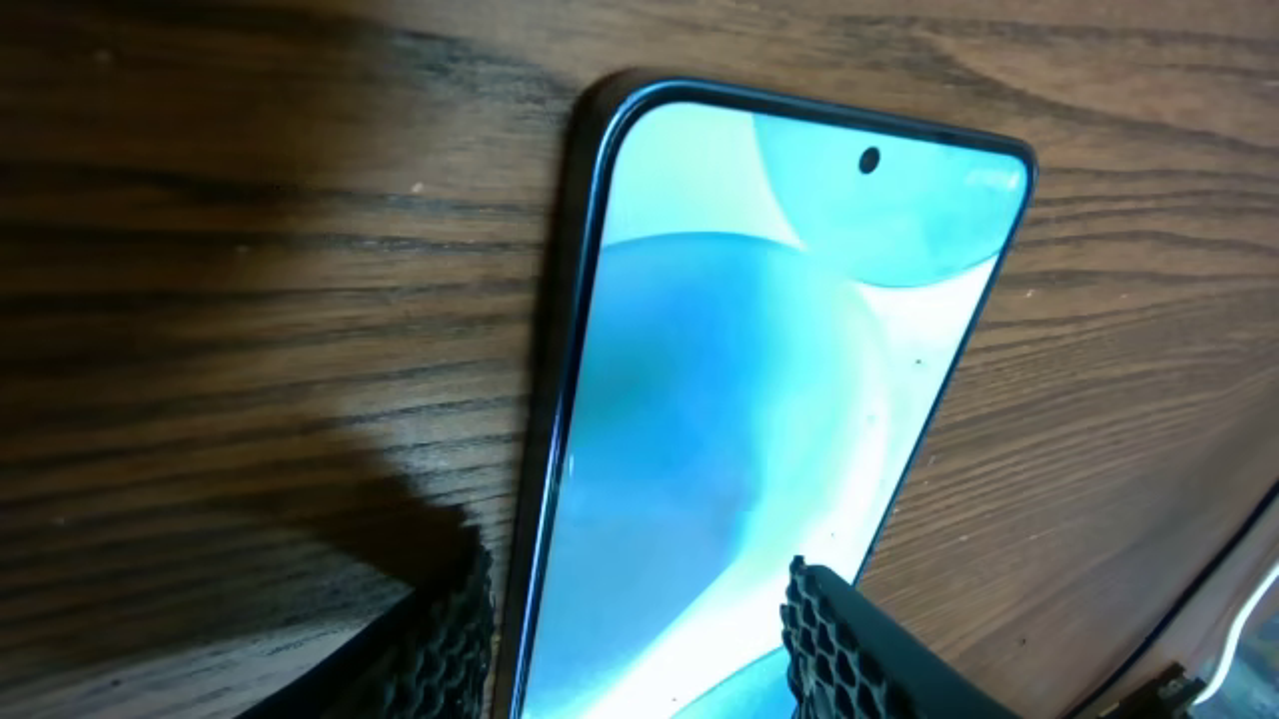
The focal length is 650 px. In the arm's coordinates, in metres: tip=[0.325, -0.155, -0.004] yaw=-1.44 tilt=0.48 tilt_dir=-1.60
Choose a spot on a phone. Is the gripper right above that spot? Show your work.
Phone: pixel (788, 226)
Spot straight below the gripper: (616, 561)
Gap right in the picture ≈ 0.025 m
Gap up in the picture ≈ 0.049 m
Picture right, in the arm's axes = (cos(yaw), sin(yaw)) = (cos(-1.44), sin(-1.44)) = (0.130, -0.991)
Picture up, in the arm's axes = (-sin(yaw), cos(yaw)) = (0.991, 0.130)
Move = gap right × picture right + gap up × picture up = 0.025 × (0.130, -0.991) + 0.049 × (0.991, 0.130) = (0.052, -0.018) m
New position = tip + move = (0.325, -0.155) + (0.052, -0.018) = (0.377, -0.173) m
Length of the move = √(0.052² + (-0.018)²) = 0.055 m
Lined up (within 0.02 m)? 0.055 ≥ 0.02, so no
